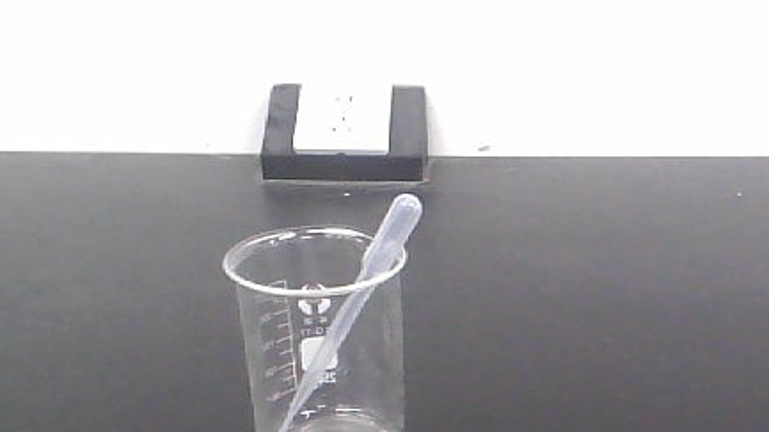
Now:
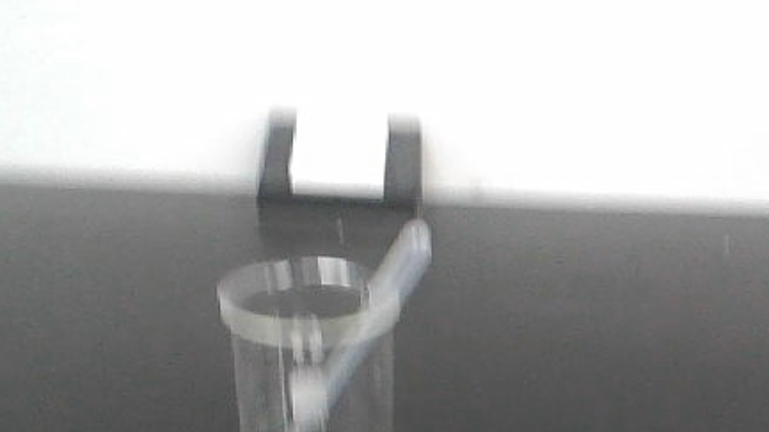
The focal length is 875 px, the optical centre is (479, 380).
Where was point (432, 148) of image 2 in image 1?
[436, 106]
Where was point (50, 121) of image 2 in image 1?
[51, 94]
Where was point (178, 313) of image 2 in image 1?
[187, 281]
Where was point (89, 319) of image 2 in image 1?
[99, 290]
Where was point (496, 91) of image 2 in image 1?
[498, 45]
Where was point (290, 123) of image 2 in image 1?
[291, 86]
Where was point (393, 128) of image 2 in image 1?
[397, 95]
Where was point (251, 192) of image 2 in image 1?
[255, 159]
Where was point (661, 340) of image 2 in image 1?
[673, 290]
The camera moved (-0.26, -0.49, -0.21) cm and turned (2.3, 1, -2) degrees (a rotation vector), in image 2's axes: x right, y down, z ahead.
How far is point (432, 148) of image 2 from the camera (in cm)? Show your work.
Match in image 1: (436, 106)
Lens distortion: small
Without the rotation = (436, 106) rotated by (-2.3, -1, 2) degrees = (430, 142)
Parallax in y = 142 − 148 = -6 px, too small to triangulate
Estimated depth ≈ 85.9 cm
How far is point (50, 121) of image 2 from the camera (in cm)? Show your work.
Match in image 1: (51, 94)
Lens distortion: small
Without the rotation = (51, 94) rotated by (-2.3, -1, 2) degrees = (47, 115)
Parallax in y = 115 − 121 = -6 px, too small to triangulate
Estimated depth ≈ 84.7 cm
